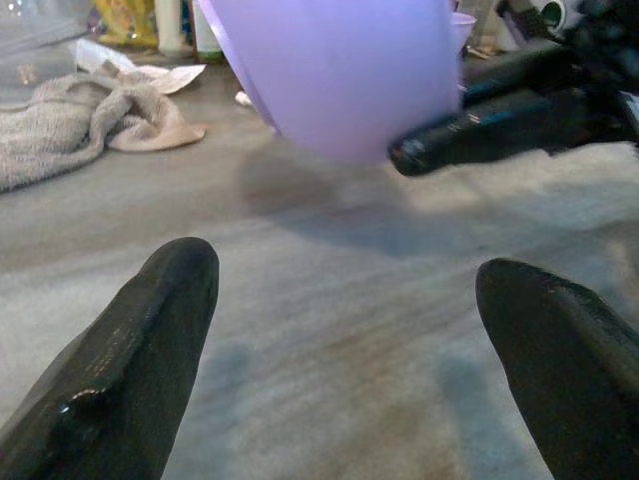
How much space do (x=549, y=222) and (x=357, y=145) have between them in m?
0.139

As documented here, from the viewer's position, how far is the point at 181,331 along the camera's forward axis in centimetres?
7.5

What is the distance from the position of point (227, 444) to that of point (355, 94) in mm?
115

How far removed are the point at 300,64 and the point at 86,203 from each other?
144mm

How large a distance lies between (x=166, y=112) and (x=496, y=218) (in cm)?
22.5

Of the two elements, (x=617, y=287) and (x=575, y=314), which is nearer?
(x=575, y=314)

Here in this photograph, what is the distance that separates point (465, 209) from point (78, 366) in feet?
0.703

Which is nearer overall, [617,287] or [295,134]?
[295,134]

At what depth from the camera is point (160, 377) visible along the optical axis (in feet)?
0.217

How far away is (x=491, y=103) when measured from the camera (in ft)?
0.478

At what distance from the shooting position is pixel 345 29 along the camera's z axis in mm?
119

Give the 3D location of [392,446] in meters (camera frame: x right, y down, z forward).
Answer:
(0.020, 0.061, 0.116)

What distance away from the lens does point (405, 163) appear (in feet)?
0.477

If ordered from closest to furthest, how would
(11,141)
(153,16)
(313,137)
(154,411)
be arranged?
(154,411) → (313,137) → (11,141) → (153,16)

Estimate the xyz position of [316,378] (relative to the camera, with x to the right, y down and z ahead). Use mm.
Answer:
(-2, 46, 132)

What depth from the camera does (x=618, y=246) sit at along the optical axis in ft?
0.696

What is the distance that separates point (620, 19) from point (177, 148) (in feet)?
0.790

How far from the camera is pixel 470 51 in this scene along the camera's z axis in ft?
1.970

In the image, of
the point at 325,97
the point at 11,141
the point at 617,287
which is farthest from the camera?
the point at 11,141

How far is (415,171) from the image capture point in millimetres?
147

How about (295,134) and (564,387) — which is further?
(295,134)

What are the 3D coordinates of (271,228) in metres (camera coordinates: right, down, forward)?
(-0.026, -0.005, 0.202)

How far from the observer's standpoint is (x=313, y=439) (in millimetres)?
116
